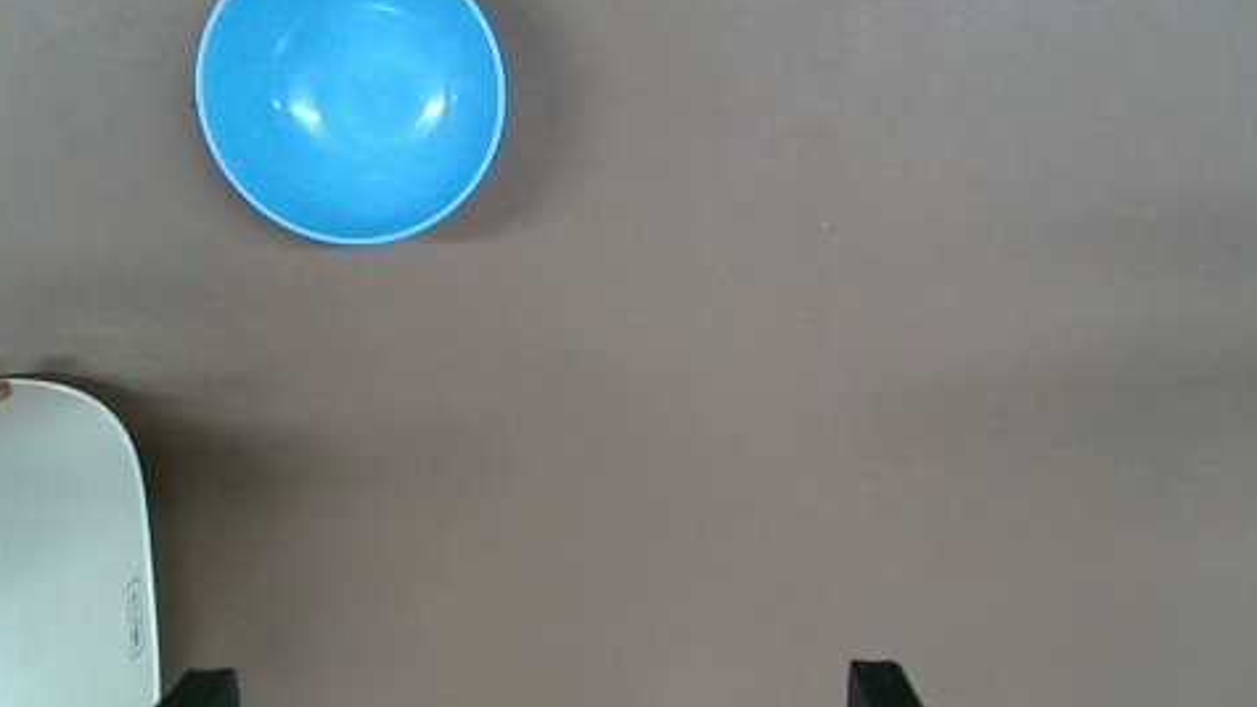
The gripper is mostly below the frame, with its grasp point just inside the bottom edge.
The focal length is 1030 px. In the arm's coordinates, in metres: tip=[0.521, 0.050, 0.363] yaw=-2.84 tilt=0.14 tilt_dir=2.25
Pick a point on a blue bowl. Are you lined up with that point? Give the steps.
Blue bowl: pixel (350, 75)
Spot straight below the gripper: (554, 260)
Gap right in the image ≈ -0.096 m
Gap up in the image ≈ 0.096 m
Image right, in the arm's axes = (cos(yaw), sin(yaw)) = (cos(-2.84), sin(-2.84)) = (-0.955, -0.297)
Image up, in the arm's axes = (-sin(yaw), cos(yaw)) = (0.297, -0.955)
Move = gap right × image right + gap up × image up = -0.096 × (-0.955, -0.297) + 0.096 × (0.297, -0.955) = (0.120, -0.063) m
New position = tip + move = (0.521, 0.050) + (0.120, -0.063) = (0.641, -0.013) m
Length of the move = √(0.120² + (-0.063)²) = 0.136 m
Lined up (within 0.02 m)? 0.136 ≥ 0.02, so no
